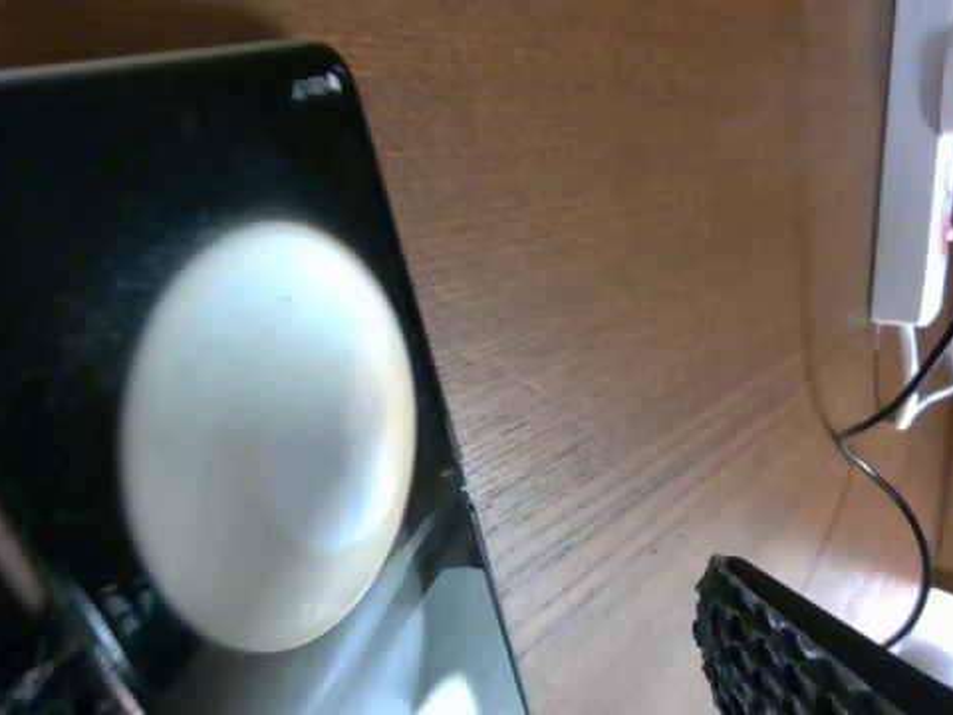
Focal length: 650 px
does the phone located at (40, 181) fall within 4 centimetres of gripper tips Nope.
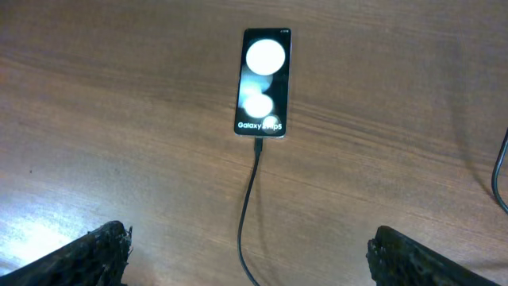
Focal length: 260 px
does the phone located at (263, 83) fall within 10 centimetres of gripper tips Nope.
